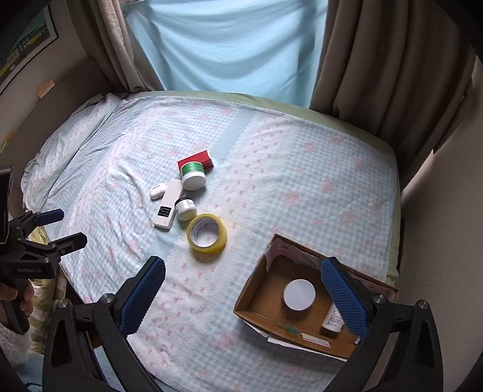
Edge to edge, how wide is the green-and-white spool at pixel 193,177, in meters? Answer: About 0.065 meters
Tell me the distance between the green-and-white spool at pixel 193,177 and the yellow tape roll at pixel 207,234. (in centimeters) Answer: About 15.9 centimeters
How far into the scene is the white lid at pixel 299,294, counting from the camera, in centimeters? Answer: About 34.3 centimeters
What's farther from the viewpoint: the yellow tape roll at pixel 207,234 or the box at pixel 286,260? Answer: The yellow tape roll
